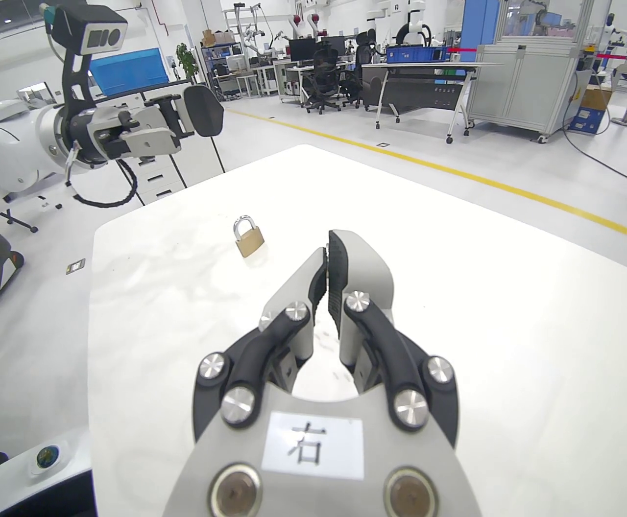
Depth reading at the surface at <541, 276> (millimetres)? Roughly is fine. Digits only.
272
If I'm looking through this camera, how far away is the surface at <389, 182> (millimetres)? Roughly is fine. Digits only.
495
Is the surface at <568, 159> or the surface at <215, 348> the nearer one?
surface at <215, 348>
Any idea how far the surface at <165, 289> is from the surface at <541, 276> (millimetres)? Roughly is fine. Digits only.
512
